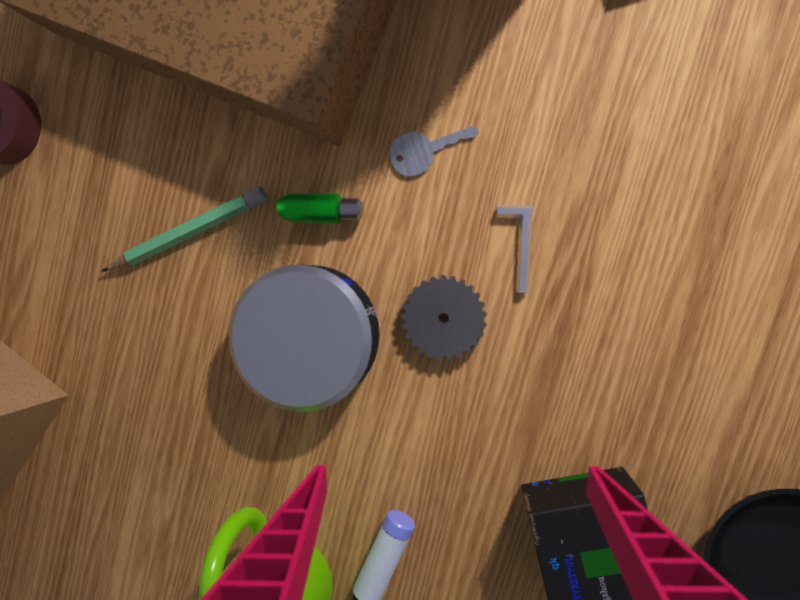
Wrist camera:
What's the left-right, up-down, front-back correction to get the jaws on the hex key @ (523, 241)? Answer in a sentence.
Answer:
Getting the fingertips onto the hex key @ (523, 241) requires moving 4.8 centimeters to the right, 5.0 centimeters up and 15.7 centimeters forward.
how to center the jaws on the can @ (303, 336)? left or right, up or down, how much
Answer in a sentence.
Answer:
Aligning the claw with the can @ (303, 336) in the tool frame takes 7.8 centimeters to the left and 0.0 centimeters up.
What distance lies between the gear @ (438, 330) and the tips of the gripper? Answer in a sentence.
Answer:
The gap from the gripper tips to the gear @ (438, 330) is around 14.5 centimeters.
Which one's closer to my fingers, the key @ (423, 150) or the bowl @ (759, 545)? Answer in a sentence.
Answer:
The hand is nearer to either the key @ (423, 150) or the bowl @ (759, 545), and that one is the key.
